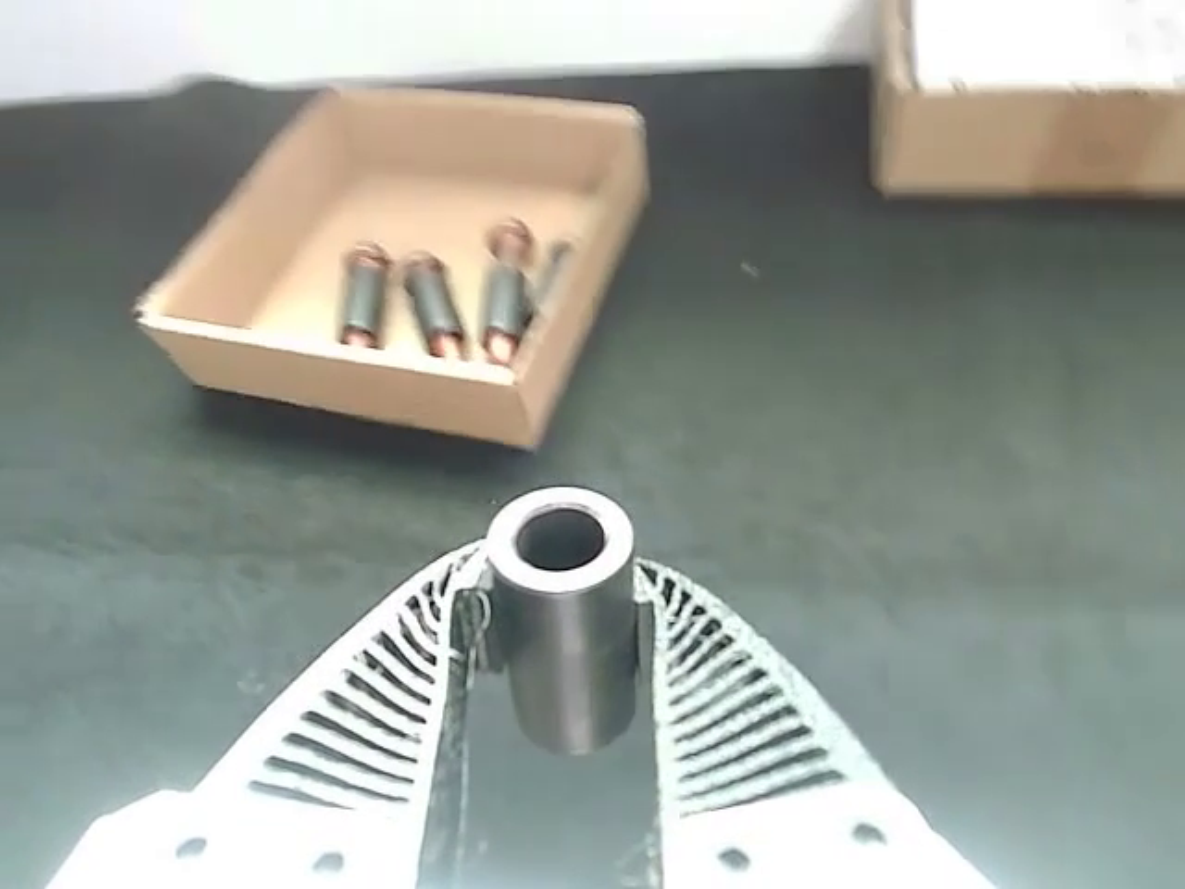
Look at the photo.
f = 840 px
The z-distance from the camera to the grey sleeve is 4.7 inches.
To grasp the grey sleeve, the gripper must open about 0.8 inches.
